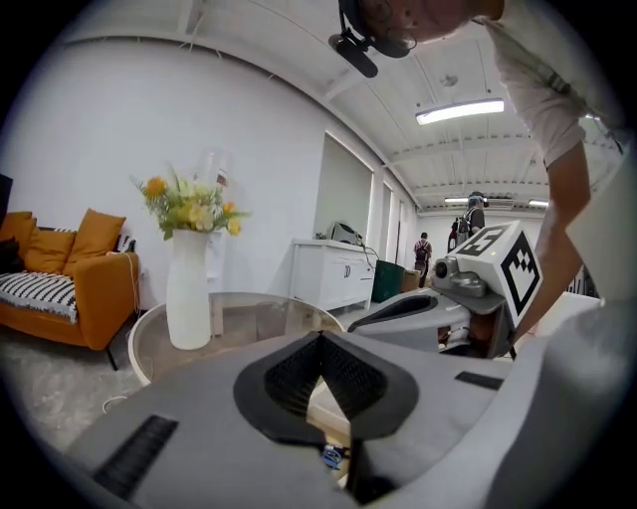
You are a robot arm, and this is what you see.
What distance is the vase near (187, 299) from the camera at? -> 232mm
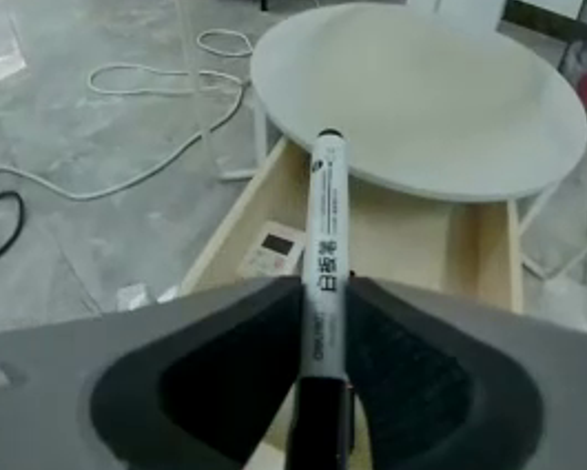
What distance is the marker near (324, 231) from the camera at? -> 124mm
